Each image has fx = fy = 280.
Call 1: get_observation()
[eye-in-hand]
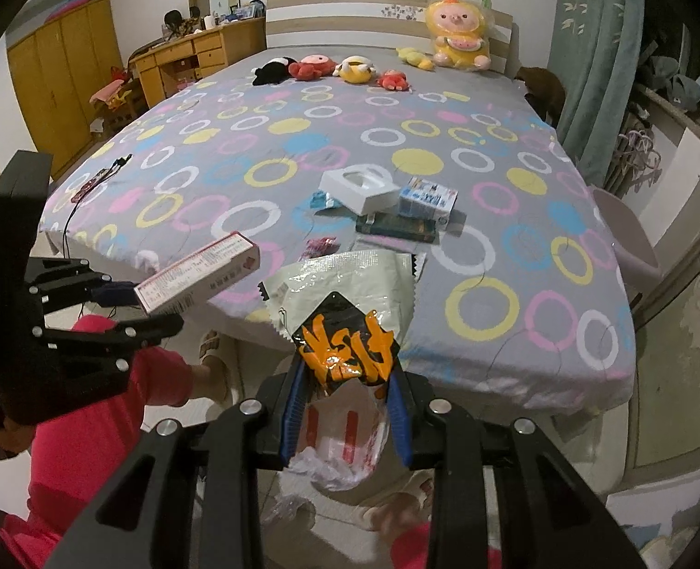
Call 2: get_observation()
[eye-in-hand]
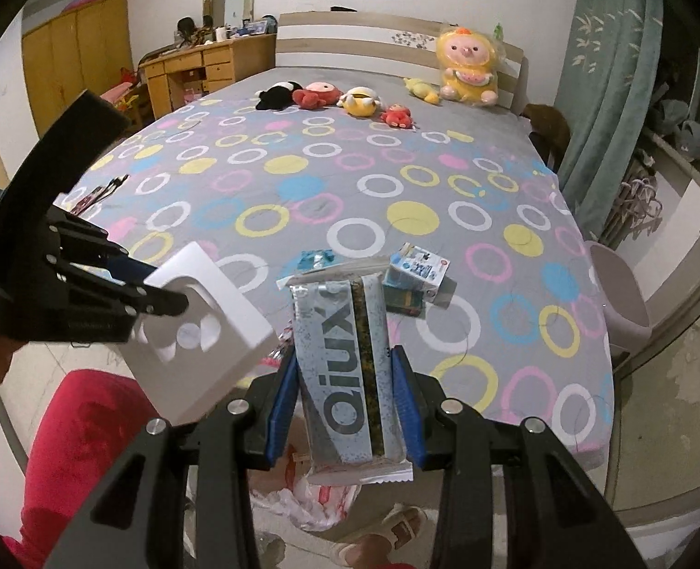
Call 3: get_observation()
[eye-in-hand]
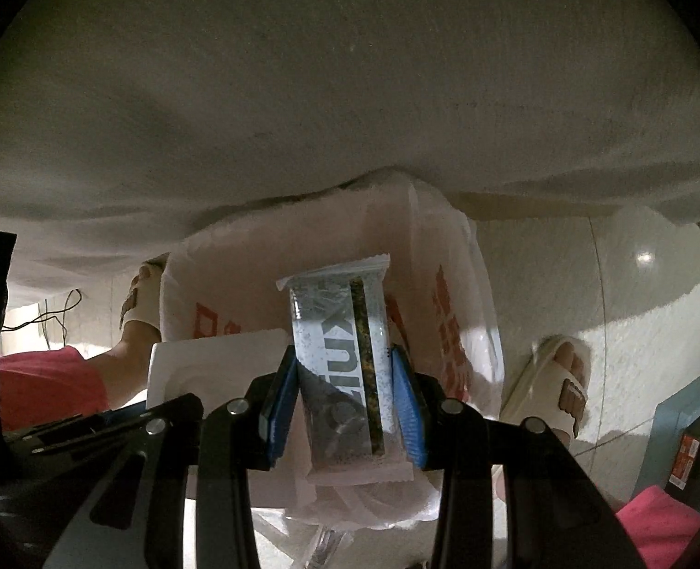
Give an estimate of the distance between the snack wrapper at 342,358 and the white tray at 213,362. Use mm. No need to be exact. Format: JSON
{"value_mm": 75}
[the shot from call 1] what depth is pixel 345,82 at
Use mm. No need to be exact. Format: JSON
{"value_mm": 895}
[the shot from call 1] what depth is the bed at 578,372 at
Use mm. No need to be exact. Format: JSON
{"value_mm": 283}
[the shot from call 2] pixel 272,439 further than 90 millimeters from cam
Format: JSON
{"value": false}
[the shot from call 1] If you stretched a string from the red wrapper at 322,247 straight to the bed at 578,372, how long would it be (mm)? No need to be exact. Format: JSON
{"value_mm": 399}
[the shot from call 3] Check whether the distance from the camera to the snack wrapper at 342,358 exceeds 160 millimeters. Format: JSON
{"value": false}
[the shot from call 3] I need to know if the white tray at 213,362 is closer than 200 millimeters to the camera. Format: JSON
{"value": true}
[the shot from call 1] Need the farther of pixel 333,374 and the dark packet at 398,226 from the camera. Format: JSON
{"value": "dark packet at 398,226"}
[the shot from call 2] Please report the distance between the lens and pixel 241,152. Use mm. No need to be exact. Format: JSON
{"value_mm": 712}
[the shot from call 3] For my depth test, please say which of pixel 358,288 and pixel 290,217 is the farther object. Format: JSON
{"value": "pixel 290,217"}
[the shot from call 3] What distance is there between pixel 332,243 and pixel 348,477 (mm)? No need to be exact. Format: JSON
{"value_mm": 160}
